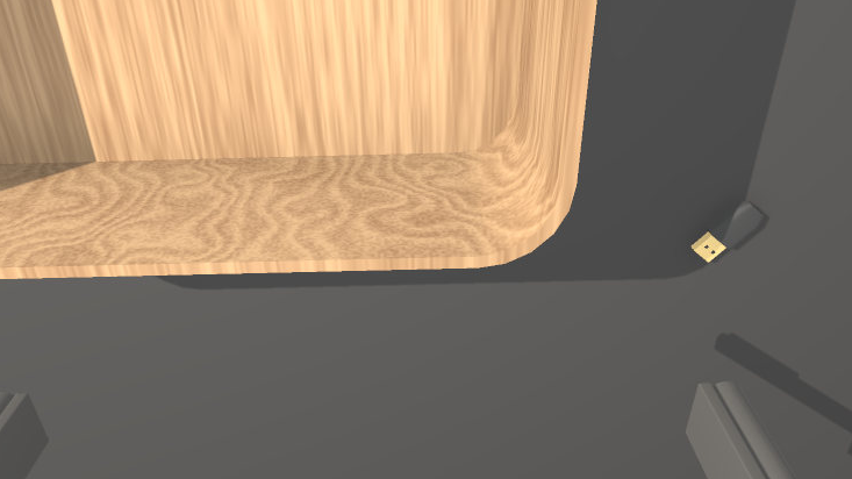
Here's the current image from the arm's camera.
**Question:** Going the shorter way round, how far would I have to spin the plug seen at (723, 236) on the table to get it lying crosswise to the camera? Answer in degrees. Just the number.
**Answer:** 50

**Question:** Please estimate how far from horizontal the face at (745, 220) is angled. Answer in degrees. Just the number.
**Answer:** 3

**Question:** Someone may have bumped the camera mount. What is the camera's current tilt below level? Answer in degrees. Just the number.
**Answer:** 59

